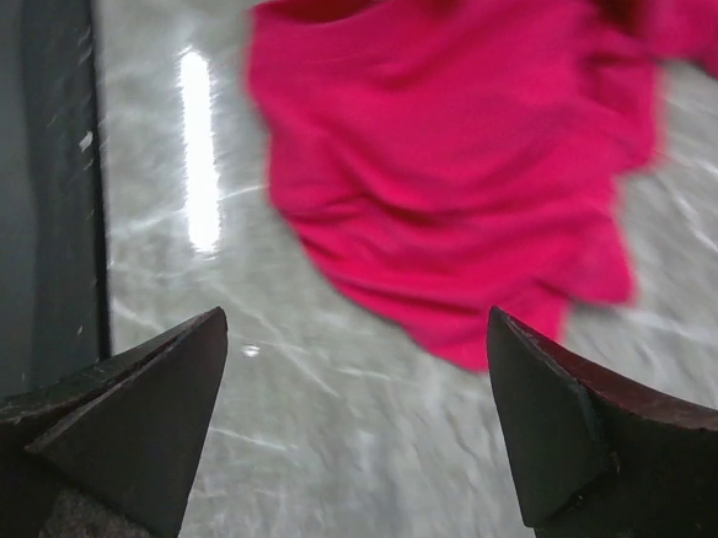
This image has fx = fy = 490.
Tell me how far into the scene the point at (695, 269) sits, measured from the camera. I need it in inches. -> Looks like 11.5 inches.
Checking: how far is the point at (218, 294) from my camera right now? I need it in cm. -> I'd estimate 27.0 centimeters.
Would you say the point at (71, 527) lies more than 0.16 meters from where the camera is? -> no
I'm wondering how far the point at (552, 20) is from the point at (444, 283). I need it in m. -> approx 0.139 meters
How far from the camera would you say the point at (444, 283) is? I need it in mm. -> Somewhere near 263 millimeters.
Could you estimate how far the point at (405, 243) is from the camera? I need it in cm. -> It's about 26.4 centimeters away.
